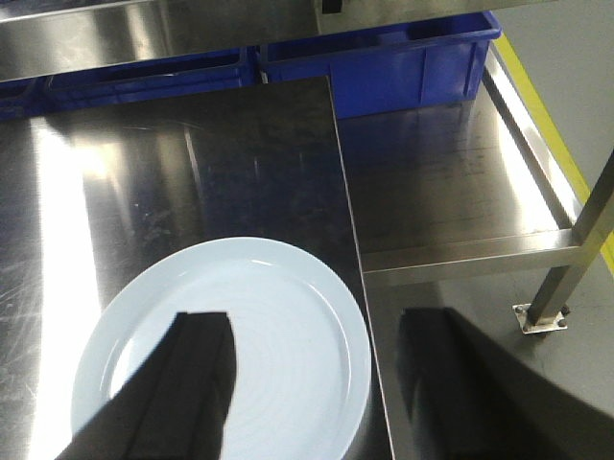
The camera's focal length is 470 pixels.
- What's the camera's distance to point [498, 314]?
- Approximately 112.8 centimetres.
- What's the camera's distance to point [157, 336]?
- Approximately 32.4 centimetres.
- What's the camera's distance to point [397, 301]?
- Approximately 118.9 centimetres.
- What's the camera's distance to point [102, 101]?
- Approximately 94.2 centimetres.
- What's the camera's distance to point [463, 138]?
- Approximately 103.1 centimetres.
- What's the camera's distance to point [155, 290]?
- Approximately 33.9 centimetres.
